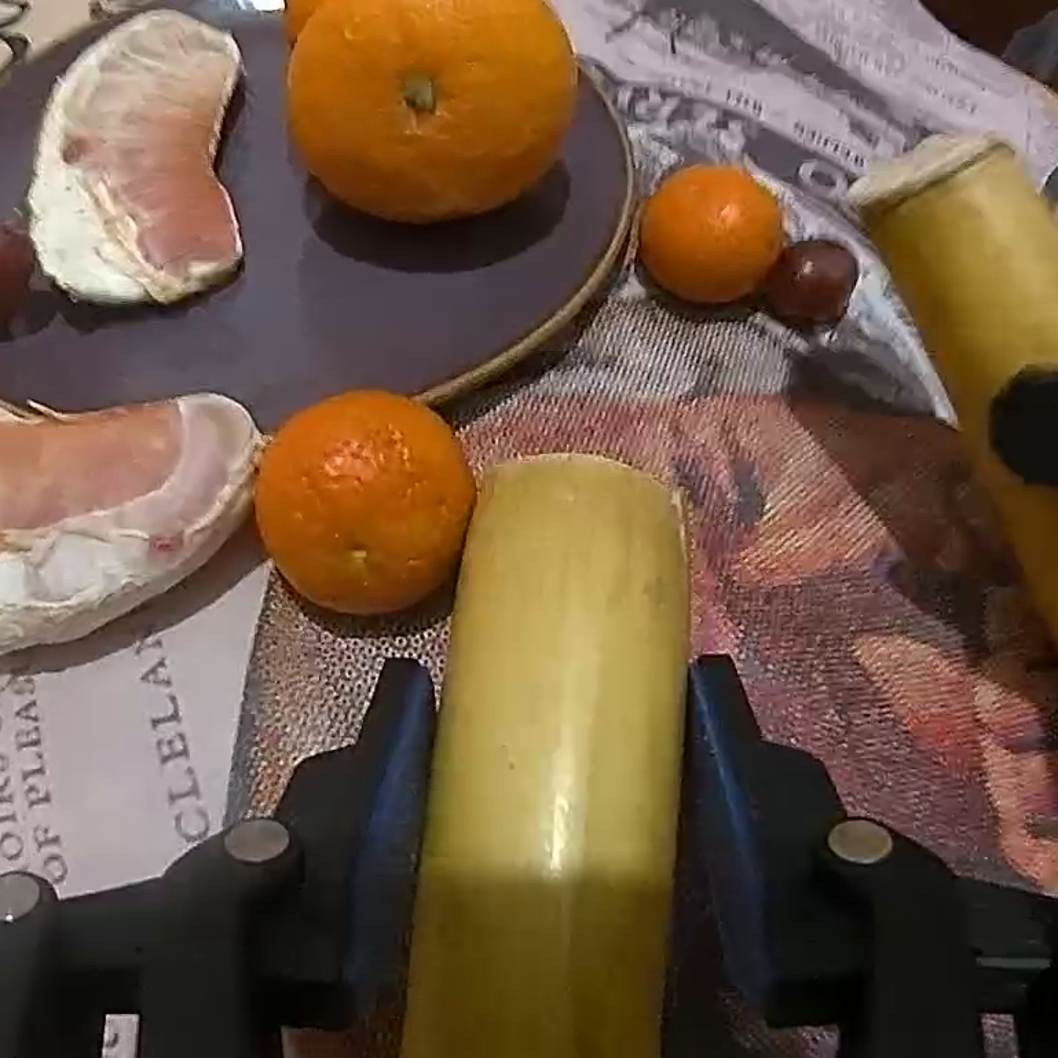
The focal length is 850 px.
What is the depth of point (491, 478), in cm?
13.3
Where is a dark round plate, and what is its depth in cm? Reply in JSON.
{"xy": [424, 351], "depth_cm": 17.2}
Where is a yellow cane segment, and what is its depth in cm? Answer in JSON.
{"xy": [549, 886], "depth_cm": 9.0}
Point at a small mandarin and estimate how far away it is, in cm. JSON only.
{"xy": [361, 504], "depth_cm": 12.5}
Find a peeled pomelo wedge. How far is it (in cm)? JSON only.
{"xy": [11, 517], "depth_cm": 12.0}
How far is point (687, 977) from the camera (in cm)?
11.2
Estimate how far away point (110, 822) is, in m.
0.114
